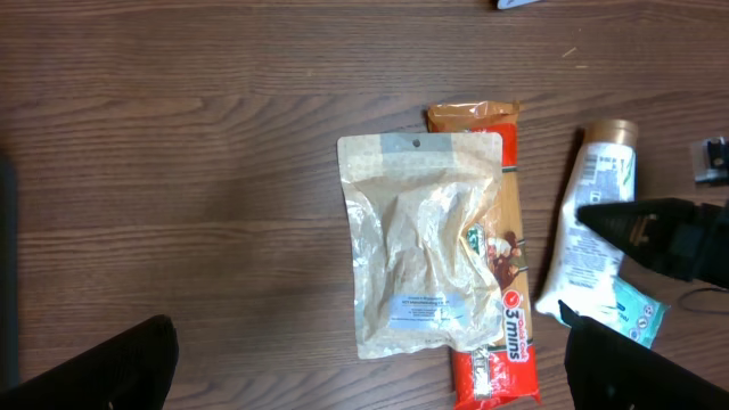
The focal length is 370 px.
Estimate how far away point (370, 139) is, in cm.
37.9
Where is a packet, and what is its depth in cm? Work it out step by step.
Location: (422, 178)
Edges: (418, 135), (436, 346)
Size in pixels = sqrt((436 - 418)**2 + (346 - 135)**2) = 212 px
Actual size ~ 21.3 cm
Depth = focal length * actual size / size in pixels = 370 * 21.3 / 212 = 37.2 cm
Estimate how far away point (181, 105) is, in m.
0.360
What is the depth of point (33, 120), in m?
0.345
